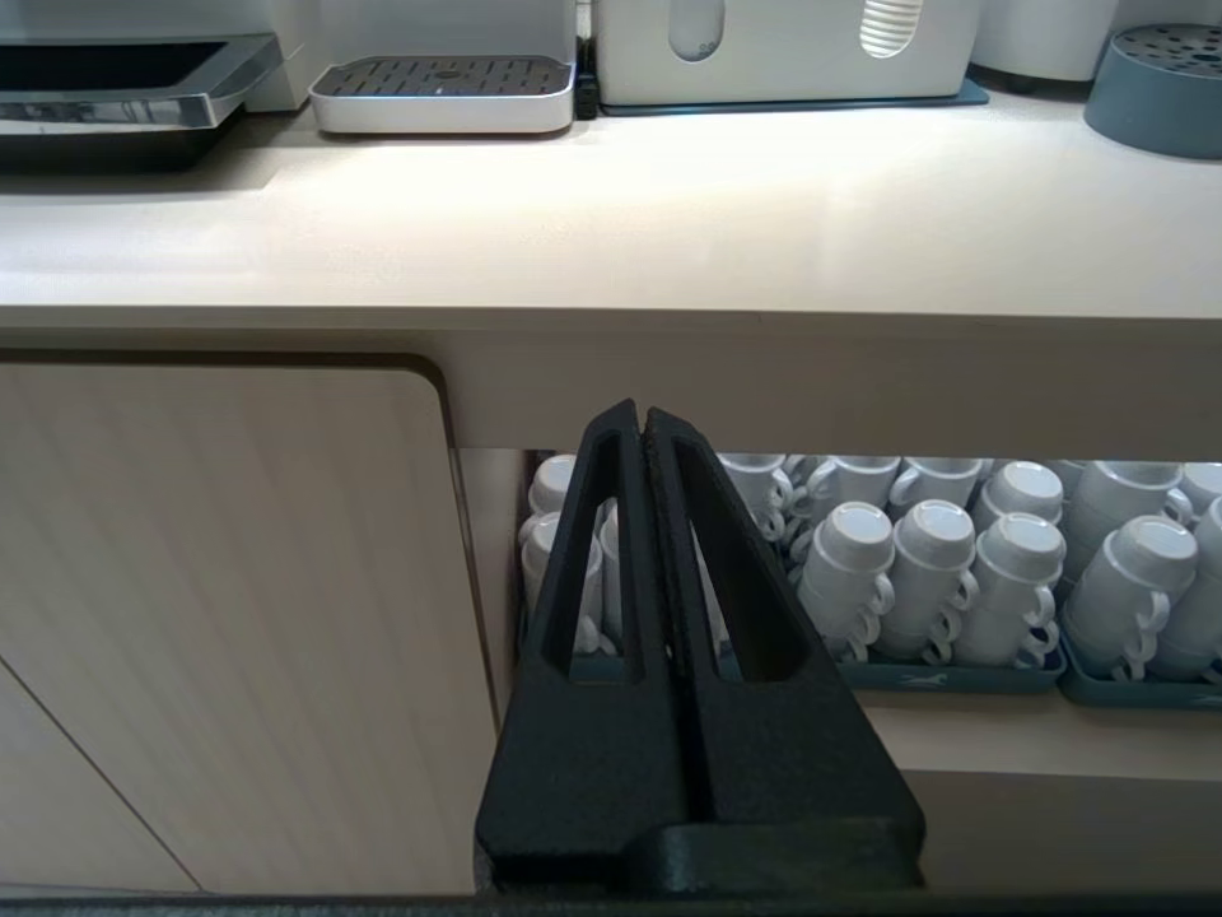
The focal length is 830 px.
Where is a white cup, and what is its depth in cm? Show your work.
Pixel: (940, 479)
Edge pixels: (890, 488), (973, 488)
Apparent span = 973 − 890 = 83 px
Physical span ≈ 7.7 cm
Distance from the camera = focal length × physical span / apparent span = 830 × 7.7 / 83 = 77.0 cm
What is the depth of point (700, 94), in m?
0.616
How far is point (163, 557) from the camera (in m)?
0.569
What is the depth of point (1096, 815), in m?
0.798
